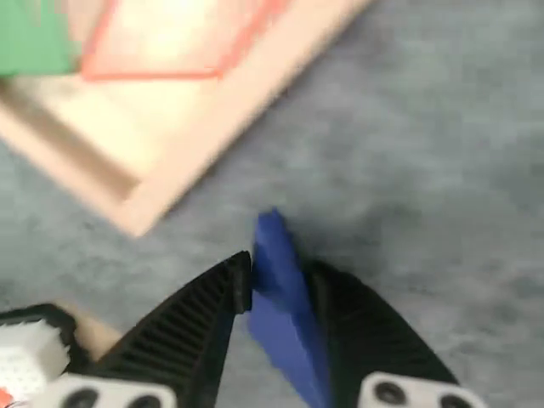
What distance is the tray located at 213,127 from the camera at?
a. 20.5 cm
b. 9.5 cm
b
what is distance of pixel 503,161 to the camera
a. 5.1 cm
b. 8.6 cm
b
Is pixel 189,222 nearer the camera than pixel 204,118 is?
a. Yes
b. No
b
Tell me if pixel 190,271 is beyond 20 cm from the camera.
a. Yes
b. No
b
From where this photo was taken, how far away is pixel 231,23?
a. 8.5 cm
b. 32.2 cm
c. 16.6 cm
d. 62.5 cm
a
